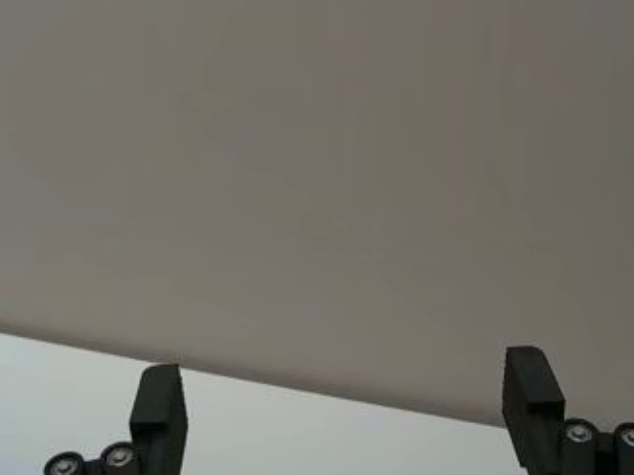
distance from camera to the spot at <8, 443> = 41.5 cm
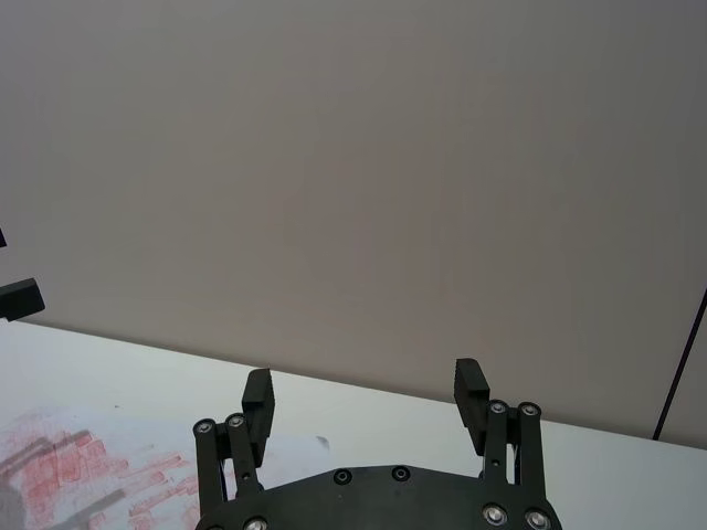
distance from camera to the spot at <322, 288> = 41.8 cm
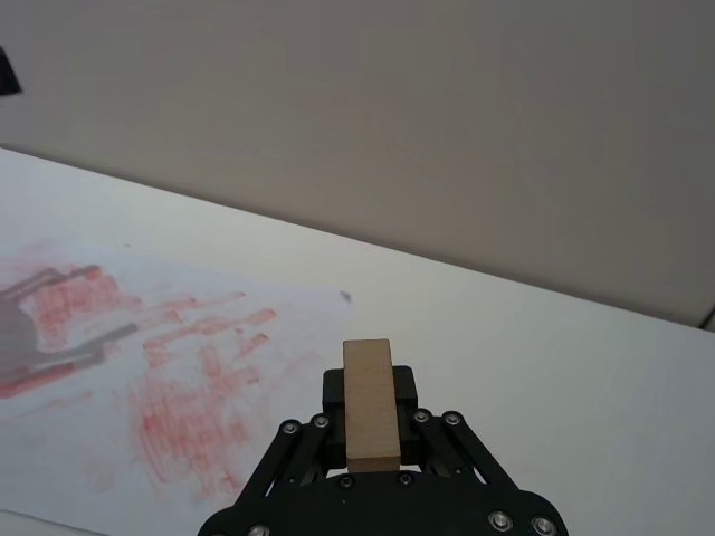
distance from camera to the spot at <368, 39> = 31.9 cm
